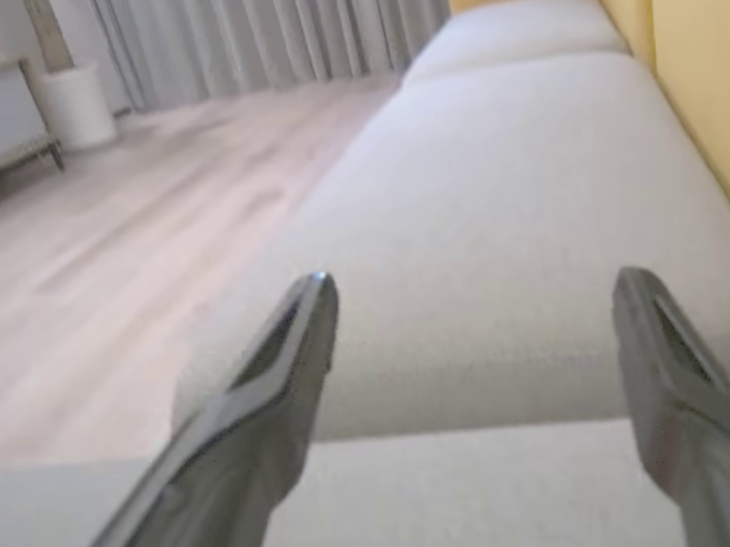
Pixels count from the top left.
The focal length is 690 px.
Is the spot at pixel (60, 272) further away from the camera than the spot at pixel (108, 147)? (yes/no)

no

Could you tell me how far apart the spot at pixel (60, 272) and the spot at pixel (97, 144) really are? (Unit: m) Just the number.

1.56

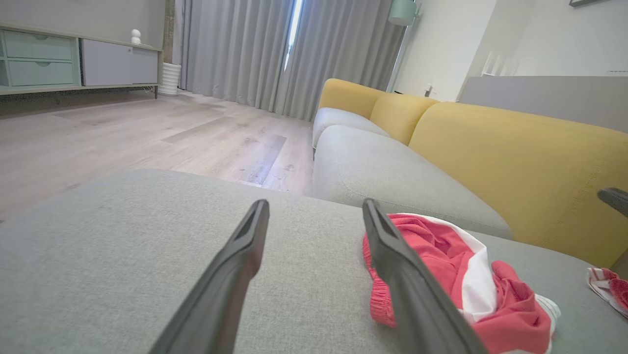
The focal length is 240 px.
Is the spot at pixel (171, 12) further away from the camera than the spot at pixel (280, 64)? (yes/no)

no

Could you tell me how far apart the spot at pixel (574, 92) and the garment located at (466, 280) really are? (Unit: m) Just the number.

1.28

